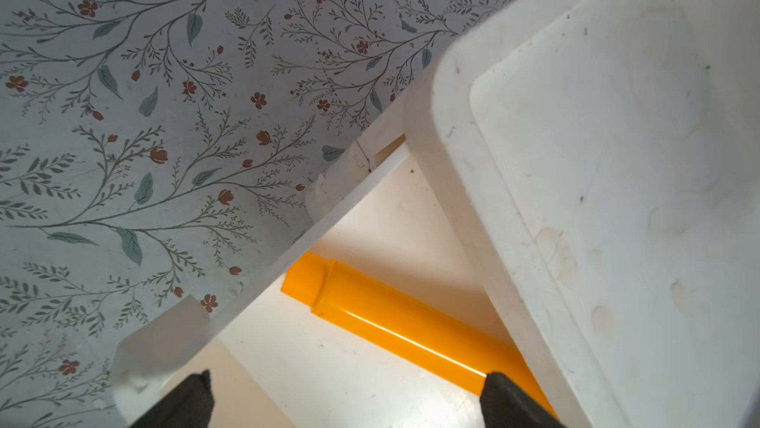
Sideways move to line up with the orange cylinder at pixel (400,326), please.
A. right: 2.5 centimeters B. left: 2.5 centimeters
A
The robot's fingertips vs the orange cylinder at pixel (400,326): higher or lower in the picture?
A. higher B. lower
B
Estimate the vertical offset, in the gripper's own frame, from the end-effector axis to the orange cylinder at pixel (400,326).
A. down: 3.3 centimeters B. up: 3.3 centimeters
A
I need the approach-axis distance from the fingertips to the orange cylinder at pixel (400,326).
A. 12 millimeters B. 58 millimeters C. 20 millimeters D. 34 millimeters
B
